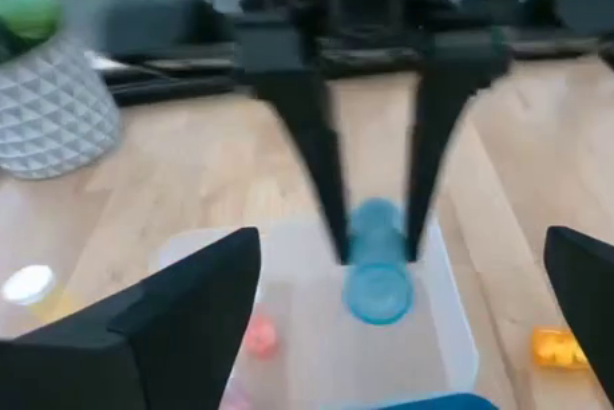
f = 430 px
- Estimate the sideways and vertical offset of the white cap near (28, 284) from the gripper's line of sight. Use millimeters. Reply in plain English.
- Before approaching the white cap near (28, 284), the arm must first move 229 mm left and 108 mm down.
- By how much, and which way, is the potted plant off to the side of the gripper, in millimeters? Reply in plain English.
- Measured sideways from the fingers, the position of the potted plant is 329 mm left.
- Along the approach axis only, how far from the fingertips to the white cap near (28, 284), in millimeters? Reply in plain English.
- Along where the gripper points, the separation between its tips and the white cap near (28, 284) is 139 mm.
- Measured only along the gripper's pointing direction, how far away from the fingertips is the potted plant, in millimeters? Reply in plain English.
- Looking down the gripper's axis, the fingertips are behind the potted plant by 299 mm.
